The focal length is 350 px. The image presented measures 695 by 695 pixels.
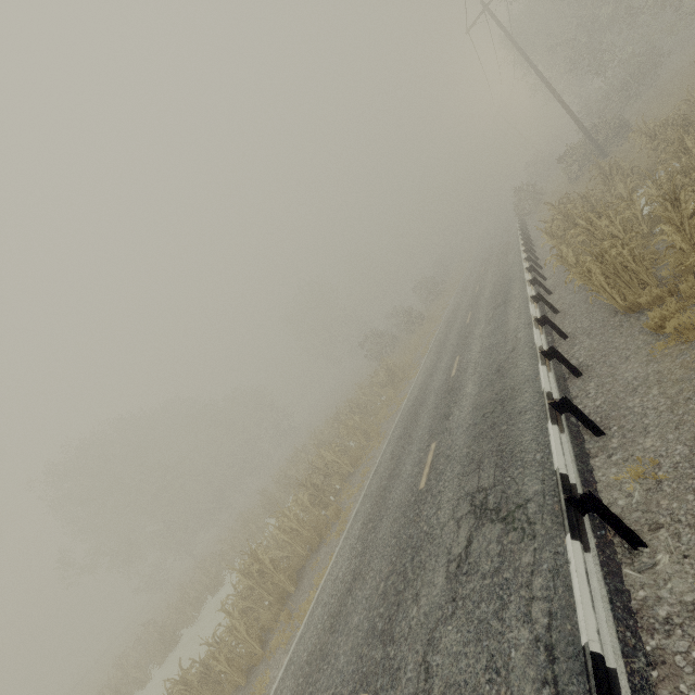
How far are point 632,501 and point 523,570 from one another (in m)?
1.63

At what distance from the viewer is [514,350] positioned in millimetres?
10570

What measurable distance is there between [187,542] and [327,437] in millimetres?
23300

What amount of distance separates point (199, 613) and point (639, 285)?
25.8 metres

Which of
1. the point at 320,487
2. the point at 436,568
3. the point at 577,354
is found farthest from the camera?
the point at 320,487

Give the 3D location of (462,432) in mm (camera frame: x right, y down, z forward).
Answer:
(2985, 2221, 9055)

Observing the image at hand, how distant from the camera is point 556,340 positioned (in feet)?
30.3

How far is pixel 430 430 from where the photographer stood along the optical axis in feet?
35.9

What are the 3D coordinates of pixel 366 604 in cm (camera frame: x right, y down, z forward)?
(37, 501, 677)

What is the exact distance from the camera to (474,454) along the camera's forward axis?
7785 millimetres

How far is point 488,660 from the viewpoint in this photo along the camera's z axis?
4.08 meters

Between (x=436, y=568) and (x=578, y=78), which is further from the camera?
(x=578, y=78)

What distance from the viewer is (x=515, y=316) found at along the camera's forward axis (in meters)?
12.9

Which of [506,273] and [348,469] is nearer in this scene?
[348,469]

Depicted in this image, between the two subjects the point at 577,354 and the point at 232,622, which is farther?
the point at 232,622

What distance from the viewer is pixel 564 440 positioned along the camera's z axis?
16.9ft

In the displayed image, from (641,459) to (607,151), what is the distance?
25.3 metres

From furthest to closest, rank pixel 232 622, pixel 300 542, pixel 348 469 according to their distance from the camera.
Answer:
pixel 348 469
pixel 300 542
pixel 232 622
